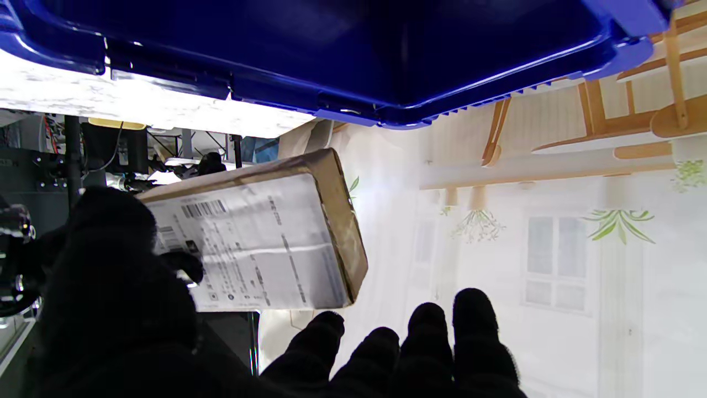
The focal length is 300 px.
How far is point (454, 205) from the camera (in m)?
0.631
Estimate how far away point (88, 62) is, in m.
0.165
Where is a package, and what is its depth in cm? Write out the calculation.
Location: (261, 217)
Opposite edges: (239, 168), (270, 308)
Size in the image = sqrt((270 - 239)^2 + (308 - 168)^2) = 143 px
Real size: about 8.4 cm
Distance from the camera = focal length * real size / size in the image = 300 * 8.4 / 143 = 17.6 cm
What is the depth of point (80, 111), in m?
0.691
